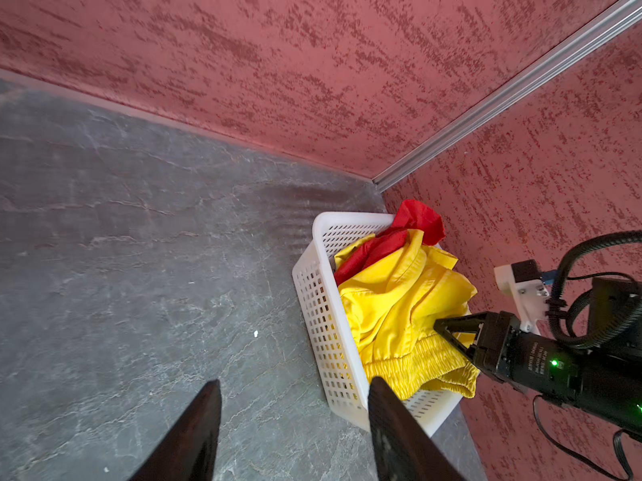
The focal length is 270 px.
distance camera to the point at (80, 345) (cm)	21.2
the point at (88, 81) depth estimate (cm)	29.9
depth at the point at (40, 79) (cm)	26.5
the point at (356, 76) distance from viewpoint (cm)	42.5
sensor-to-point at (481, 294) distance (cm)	63.3
